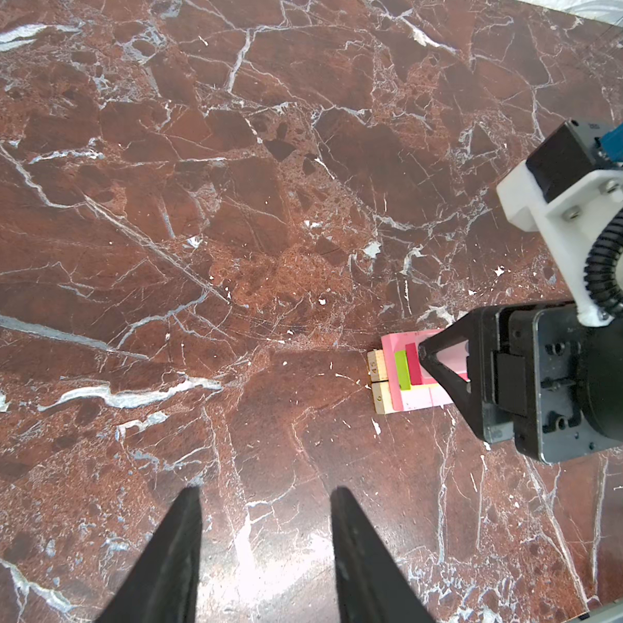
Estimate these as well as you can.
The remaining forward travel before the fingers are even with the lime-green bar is 180 millimeters.
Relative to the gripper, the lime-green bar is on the right.
